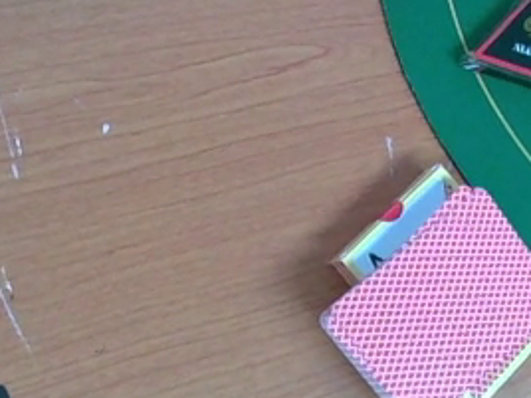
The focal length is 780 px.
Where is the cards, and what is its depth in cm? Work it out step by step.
Location: (448, 301)
Edges: (373, 386), (523, 246)
Apparent size = √((523 - 373)² + (386 - 246)²) = 205 px
Real size ≈ 9.0 cm
Distance = focal length × real size / apparent size = 780 × 9.0 / 205 = 34.2 cm
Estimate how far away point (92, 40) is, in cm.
34.1
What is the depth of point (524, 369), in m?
0.370
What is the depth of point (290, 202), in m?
0.352
